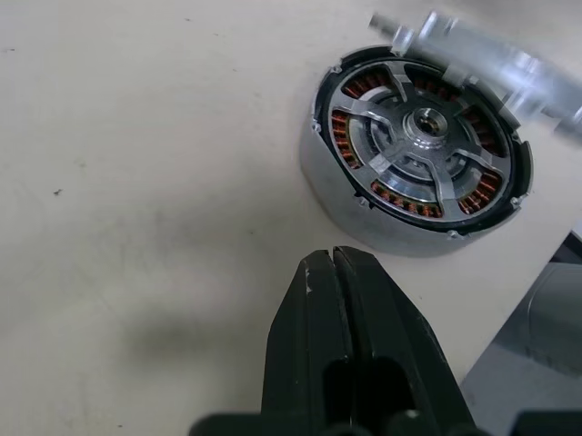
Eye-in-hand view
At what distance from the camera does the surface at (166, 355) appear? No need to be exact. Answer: 4 in
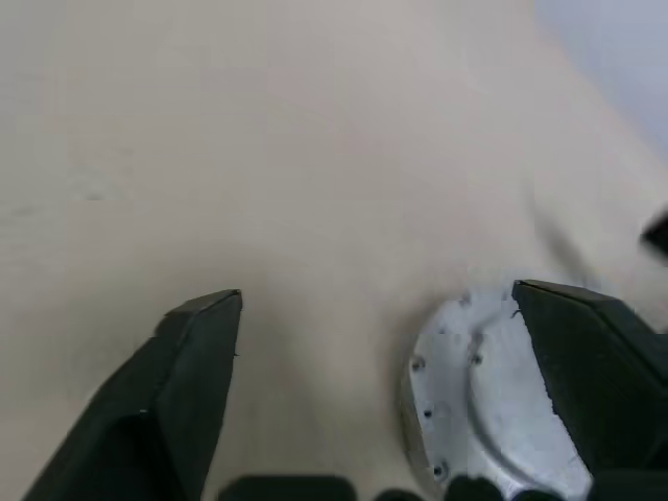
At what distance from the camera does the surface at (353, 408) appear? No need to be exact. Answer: 6 in
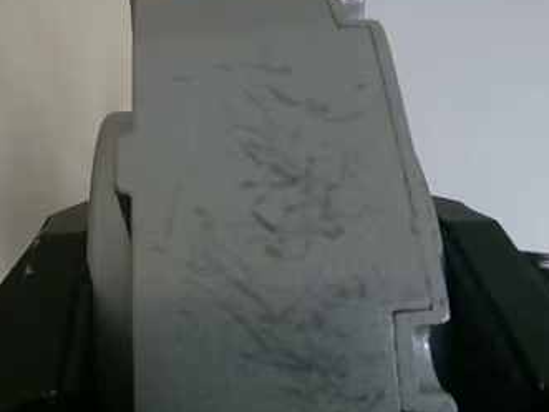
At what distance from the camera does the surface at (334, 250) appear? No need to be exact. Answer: 3 in
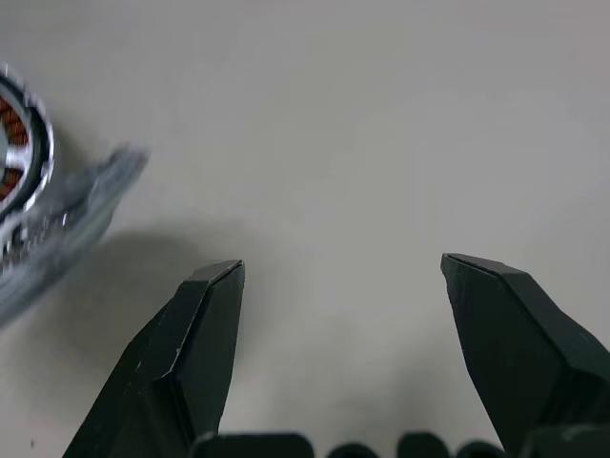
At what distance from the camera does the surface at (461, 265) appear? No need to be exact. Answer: 4 in
